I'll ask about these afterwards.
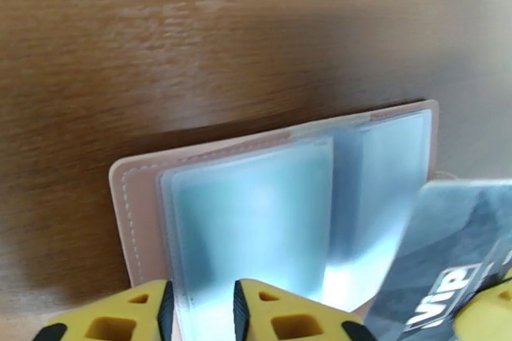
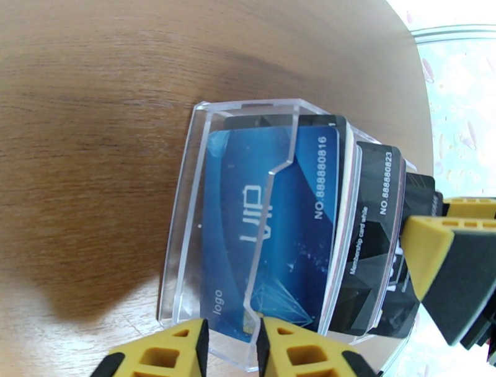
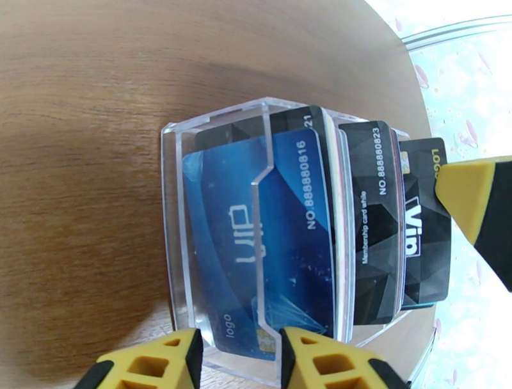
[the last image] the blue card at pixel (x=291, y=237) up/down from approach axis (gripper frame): up by 0.04 m
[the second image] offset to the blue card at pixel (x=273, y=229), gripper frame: right by 0.01 m; up by 0.04 m; forward by 0.01 m
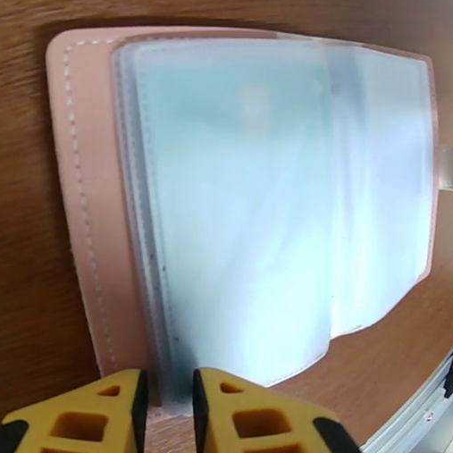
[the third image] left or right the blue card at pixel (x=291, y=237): right
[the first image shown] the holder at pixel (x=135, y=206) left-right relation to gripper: left
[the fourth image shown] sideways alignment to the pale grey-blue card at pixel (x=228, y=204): right by 0.01 m
